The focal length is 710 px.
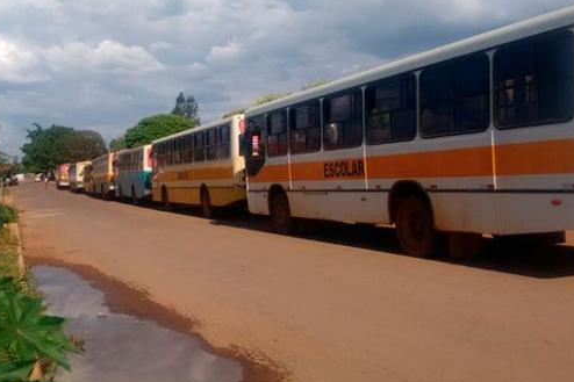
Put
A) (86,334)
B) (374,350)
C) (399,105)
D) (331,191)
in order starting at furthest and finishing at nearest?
(331,191)
(399,105)
(86,334)
(374,350)

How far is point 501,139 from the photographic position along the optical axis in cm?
912

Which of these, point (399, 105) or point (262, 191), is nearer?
point (399, 105)

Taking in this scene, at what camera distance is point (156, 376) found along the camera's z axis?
567 cm

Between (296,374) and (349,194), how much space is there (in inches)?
288

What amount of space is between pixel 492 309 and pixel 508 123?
9.05ft

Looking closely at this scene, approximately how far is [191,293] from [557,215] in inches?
178

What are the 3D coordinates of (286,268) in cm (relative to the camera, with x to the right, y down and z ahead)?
(-1, 117, 1065)

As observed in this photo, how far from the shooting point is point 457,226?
1002 centimetres

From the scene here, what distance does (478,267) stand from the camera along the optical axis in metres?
9.88

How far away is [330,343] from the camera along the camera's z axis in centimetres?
635

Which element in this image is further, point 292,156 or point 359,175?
point 292,156

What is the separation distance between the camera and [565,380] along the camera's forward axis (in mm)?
5054

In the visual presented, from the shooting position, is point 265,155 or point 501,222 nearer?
point 501,222

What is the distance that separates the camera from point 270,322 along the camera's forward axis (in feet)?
23.8

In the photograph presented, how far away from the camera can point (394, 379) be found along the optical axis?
208 inches

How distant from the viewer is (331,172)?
1317 centimetres

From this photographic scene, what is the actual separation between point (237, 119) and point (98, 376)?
14.1 m

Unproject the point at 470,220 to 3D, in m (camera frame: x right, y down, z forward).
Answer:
(2.47, 0.39, 9.74)

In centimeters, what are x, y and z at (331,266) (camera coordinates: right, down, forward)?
(66, 113, 1062)

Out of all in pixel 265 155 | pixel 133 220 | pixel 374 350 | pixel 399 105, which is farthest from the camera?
pixel 133 220

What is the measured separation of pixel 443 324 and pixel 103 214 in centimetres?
2152

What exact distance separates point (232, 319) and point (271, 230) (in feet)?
31.4
